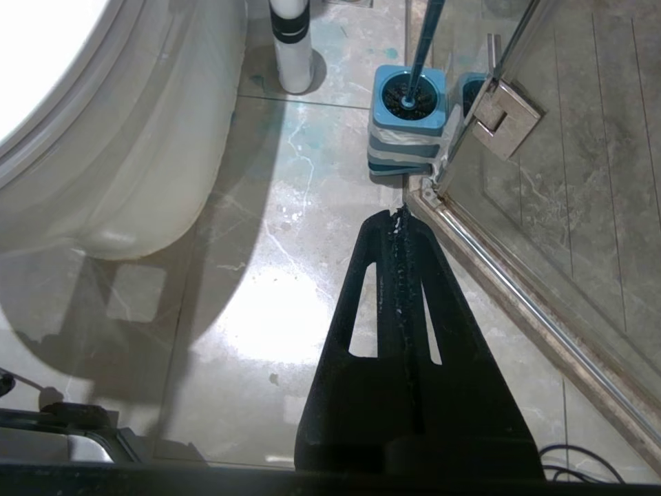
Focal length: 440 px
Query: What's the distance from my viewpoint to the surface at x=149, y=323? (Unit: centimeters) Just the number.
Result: 67.8
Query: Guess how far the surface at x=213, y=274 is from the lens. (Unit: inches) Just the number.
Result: 27.8
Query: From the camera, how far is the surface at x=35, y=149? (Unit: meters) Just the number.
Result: 0.306
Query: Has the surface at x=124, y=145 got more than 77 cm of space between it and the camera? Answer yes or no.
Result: No.
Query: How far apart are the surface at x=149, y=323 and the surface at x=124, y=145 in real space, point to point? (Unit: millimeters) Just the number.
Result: 356
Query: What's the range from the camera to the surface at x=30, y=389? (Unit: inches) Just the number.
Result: 25.3
